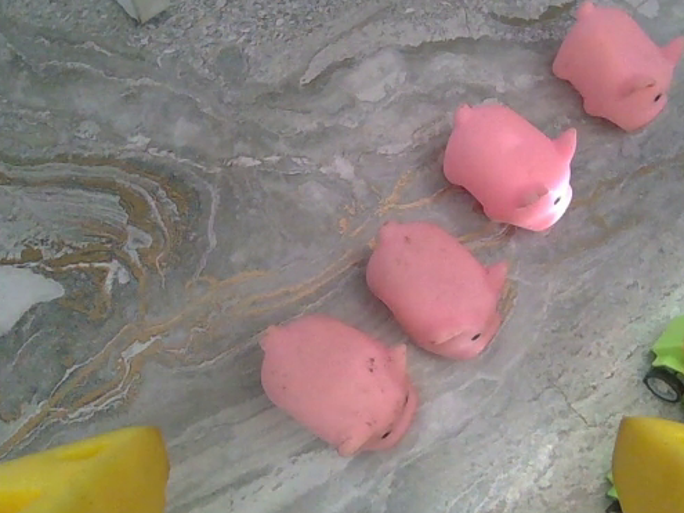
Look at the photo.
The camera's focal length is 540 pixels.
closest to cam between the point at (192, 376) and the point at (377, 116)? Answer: point at (192, 376)
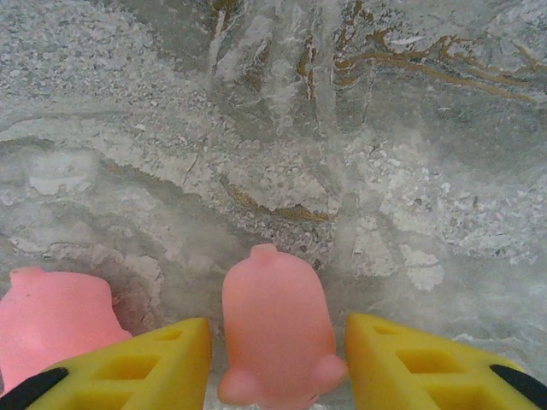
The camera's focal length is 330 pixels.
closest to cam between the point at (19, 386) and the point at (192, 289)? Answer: point at (19, 386)
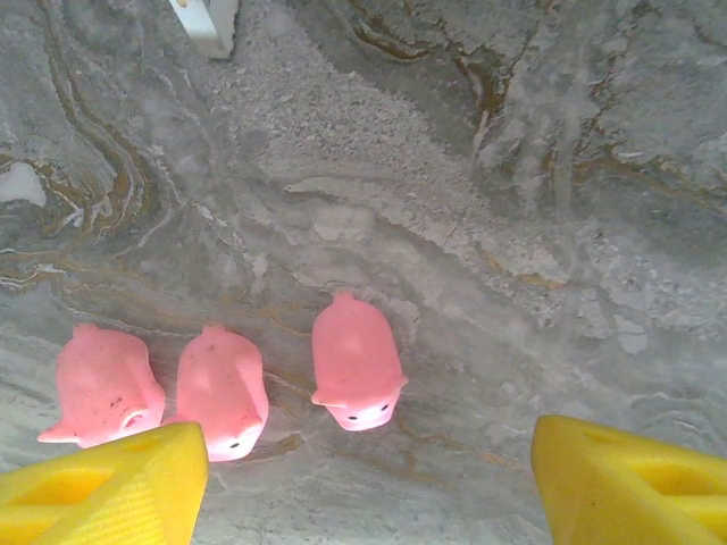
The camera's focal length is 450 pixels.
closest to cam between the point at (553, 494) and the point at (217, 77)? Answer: point at (553, 494)
